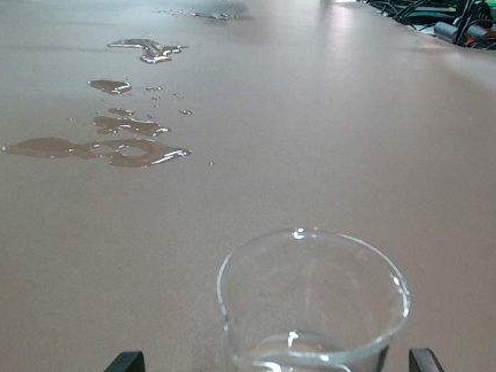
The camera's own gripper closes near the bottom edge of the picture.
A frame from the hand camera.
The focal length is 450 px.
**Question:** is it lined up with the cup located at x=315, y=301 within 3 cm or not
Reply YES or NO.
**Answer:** YES

